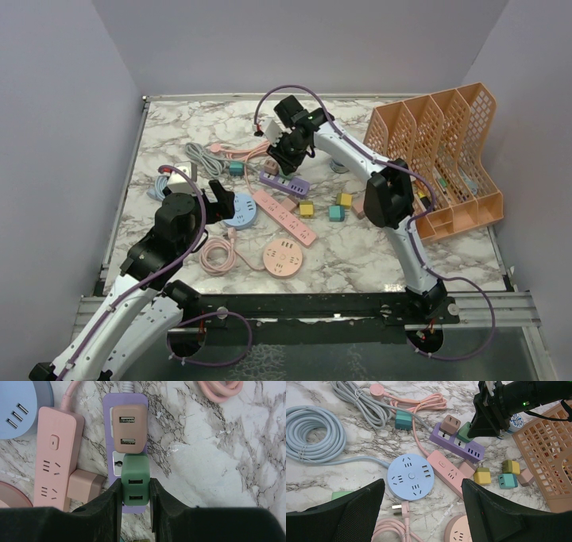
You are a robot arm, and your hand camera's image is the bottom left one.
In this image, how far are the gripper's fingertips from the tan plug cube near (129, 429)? 55 millimeters.
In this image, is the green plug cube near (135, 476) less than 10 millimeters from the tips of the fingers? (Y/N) N.
